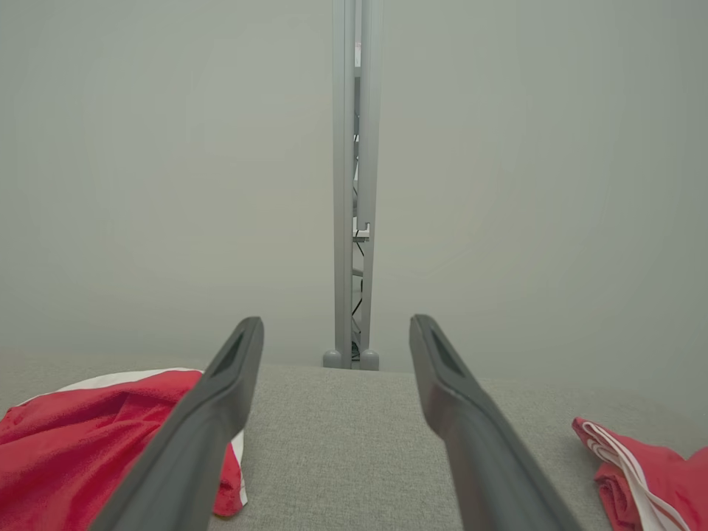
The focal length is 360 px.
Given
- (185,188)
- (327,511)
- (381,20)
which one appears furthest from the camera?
(185,188)

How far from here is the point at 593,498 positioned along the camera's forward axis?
269mm

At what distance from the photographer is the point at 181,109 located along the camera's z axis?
62.7 cm

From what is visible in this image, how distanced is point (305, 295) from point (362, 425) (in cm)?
40.5

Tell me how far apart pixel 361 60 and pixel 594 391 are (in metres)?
0.585

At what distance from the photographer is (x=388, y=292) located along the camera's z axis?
717 millimetres

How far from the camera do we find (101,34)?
1.947 feet

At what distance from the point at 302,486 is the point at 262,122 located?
569mm

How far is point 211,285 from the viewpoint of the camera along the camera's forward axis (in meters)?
0.713

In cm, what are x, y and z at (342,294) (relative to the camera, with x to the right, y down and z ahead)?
(-2.4, 5.8, 71.8)

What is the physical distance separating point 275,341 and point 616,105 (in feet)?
2.404

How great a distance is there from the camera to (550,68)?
23.42 inches

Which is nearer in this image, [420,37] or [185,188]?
[420,37]

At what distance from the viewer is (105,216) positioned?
68.0cm

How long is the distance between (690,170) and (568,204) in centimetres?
20.2

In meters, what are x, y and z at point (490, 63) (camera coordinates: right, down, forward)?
(0.219, -0.328, 0.597)

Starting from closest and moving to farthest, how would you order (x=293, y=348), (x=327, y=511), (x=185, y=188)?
1. (x=327, y=511)
2. (x=185, y=188)
3. (x=293, y=348)

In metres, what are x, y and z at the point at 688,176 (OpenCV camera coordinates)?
(0.561, -0.149, 0.627)

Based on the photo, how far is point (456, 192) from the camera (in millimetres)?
656

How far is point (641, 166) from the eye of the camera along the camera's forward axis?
0.627 metres

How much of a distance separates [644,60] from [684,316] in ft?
1.507

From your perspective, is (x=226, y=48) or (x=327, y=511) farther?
(x=226, y=48)
